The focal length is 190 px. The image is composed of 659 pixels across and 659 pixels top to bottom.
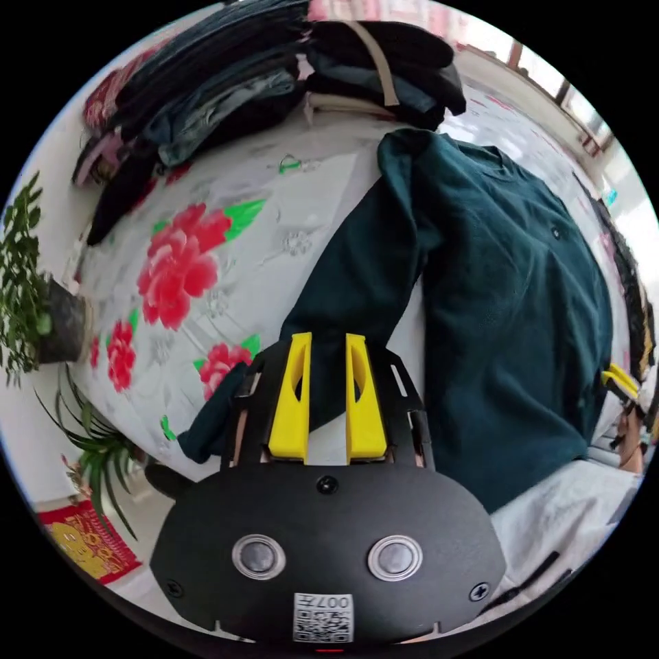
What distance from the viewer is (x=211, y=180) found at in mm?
289

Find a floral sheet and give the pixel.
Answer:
(206, 226)

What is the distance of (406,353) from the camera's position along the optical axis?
0.758 feet

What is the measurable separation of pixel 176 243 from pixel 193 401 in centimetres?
30.1

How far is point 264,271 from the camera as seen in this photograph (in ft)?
0.840

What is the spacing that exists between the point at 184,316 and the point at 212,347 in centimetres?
8.4

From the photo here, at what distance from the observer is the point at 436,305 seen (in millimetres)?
221

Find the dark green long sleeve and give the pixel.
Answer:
[494, 295]

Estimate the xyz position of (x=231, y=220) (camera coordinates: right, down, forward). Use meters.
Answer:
(-0.173, -0.196, 0.270)

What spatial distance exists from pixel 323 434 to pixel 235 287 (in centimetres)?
23.8

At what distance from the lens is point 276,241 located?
0.851 feet

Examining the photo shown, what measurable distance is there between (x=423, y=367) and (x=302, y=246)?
0.761ft

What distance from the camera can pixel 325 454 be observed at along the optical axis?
21.9 cm

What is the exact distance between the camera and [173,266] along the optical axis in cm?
27.3

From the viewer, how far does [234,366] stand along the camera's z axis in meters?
0.245

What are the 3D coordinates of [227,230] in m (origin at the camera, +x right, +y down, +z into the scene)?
(-0.176, -0.174, 0.268)
